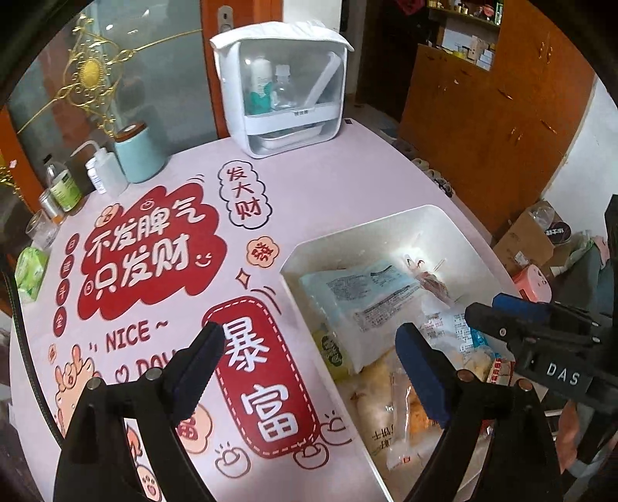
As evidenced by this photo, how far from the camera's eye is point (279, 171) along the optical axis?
468mm

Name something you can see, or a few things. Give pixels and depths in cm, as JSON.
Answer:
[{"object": "white cabinet", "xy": [286, 89], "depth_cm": 39.3}]

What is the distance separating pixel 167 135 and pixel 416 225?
2.149 feet

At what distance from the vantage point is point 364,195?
43.5 cm

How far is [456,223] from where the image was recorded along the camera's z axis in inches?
16.00

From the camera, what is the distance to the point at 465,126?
48.96 inches

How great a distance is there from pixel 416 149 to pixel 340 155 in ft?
5.671

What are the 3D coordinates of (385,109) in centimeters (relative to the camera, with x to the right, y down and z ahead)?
(99.1, -192.4, 243.7)

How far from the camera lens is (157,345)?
264 mm

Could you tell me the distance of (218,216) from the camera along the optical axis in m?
0.395

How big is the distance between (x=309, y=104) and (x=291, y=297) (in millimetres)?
429

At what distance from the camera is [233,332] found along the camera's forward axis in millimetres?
285

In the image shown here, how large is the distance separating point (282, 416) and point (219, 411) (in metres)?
0.075

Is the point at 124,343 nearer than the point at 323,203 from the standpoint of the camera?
Yes

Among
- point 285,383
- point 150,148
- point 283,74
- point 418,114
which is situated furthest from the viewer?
point 418,114

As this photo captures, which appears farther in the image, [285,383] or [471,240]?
[471,240]

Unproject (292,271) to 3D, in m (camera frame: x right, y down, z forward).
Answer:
(-0.017, 0.012, 0.281)

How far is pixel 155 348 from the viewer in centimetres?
26.1
